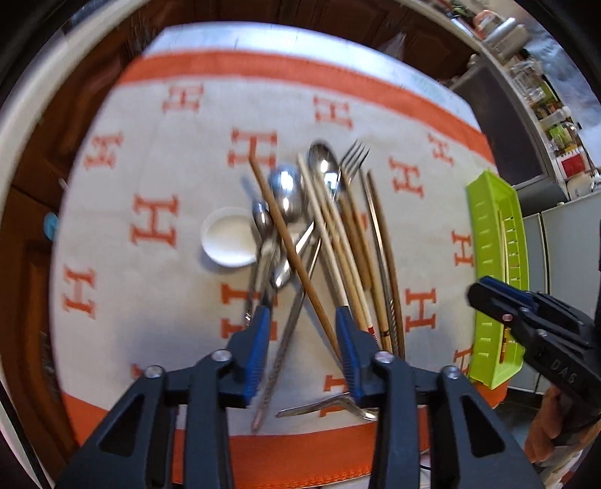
Query: Please report the distance between the lens and pixel (163, 213). [cm] A rough figure will do.
Result: 17 cm.
Query: If I drew a straight line from the small white dish @ (229, 236) to the fork @ (351, 161), how long would it be (cm)? A rough figure will do.
Result: 15 cm.
Query: Please identify which of the fork @ (351, 161) and the small white dish @ (229, 236) is nearest the camera.
Result: The small white dish.
Query: If I'm looking through this camera, how far away is pixel (355, 447) (cm)? A rough figure will do.
Result: 18 cm.
